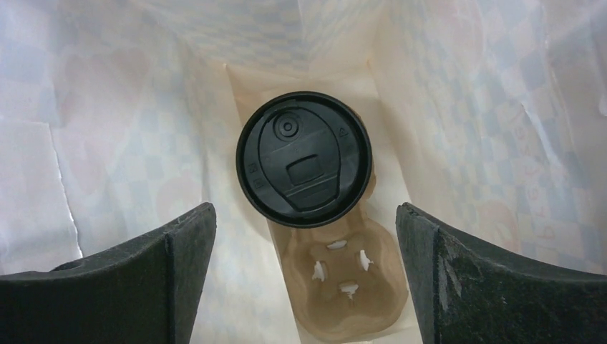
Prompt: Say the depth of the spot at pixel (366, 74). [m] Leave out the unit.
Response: 0.333

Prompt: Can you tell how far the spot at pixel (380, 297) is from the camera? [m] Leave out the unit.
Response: 0.327

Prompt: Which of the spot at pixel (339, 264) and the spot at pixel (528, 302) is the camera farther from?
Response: spot at pixel (339, 264)

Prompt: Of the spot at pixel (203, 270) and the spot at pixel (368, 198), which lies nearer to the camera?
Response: spot at pixel (203, 270)

